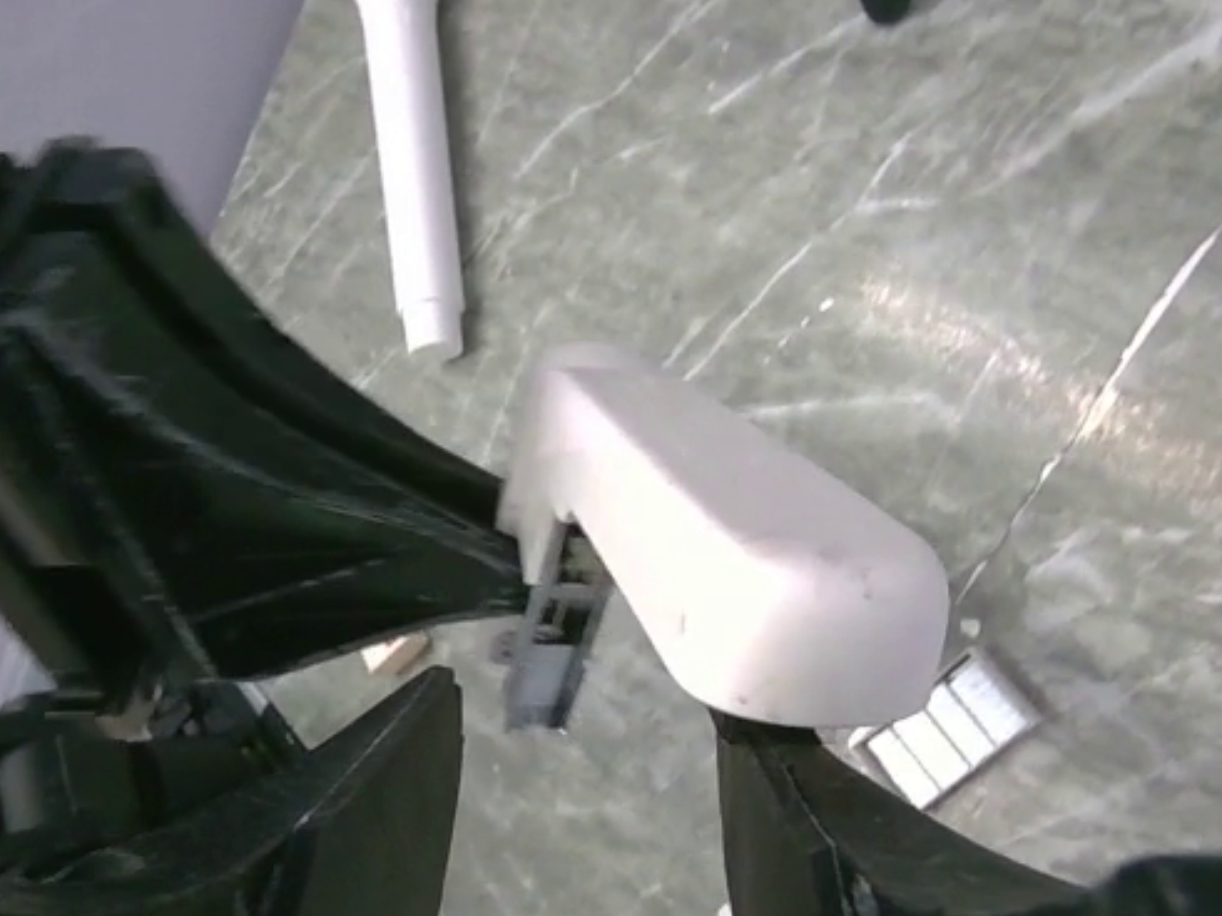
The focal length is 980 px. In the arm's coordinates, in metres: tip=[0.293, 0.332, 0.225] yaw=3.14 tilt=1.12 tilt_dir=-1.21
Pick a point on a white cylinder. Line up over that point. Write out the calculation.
White cylinder: at (416, 175)
Going straight down, the gripper lands at: (987, 688)
Gap right in the picture ≈ -0.239 m
Gap up in the picture ≈ 0.236 m
Picture right, in the arm's axes = (cos(yaw), sin(yaw)) = (cos(3.14), sin(3.14)) = (-1.000, 0.002)
Picture up, in the arm's axes = (-sin(yaw), cos(yaw)) = (-0.002, -1.000)
Move = gap right × picture right + gap up × picture up = -0.239 × (-1.000, 0.002) + 0.236 × (-0.002, -1.000) = (0.239, -0.236) m
Target = tip + move = (0.293, 0.332) + (0.239, -0.236) = (0.532, 0.096) m
Length of the move = √(0.239² + (-0.236)²) = 0.336 m
Lined up already (within 0.02 m)? 0.336 ≥ 0.02, so no
